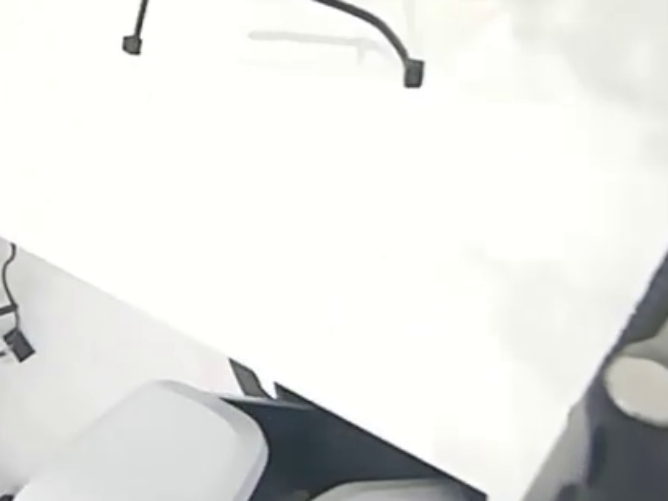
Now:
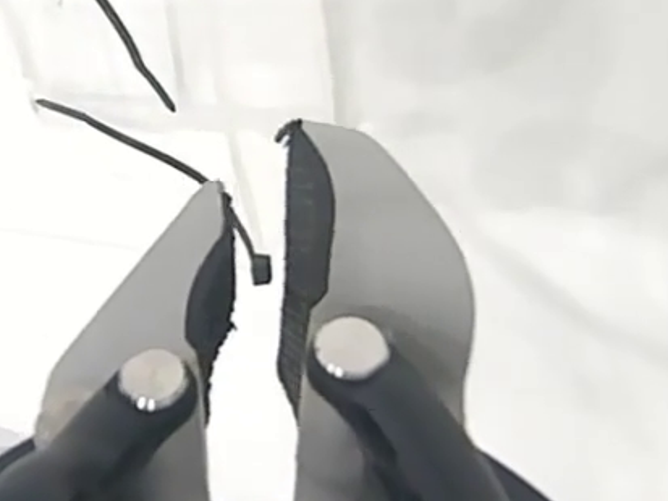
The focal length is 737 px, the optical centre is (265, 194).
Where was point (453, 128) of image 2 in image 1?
out of view
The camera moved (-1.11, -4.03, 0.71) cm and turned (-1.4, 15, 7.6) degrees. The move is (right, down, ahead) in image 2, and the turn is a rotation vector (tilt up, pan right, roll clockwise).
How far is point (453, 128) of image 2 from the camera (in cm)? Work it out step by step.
In image 1: out of view, so can't triangulate
Depth ≈ 15.2 cm
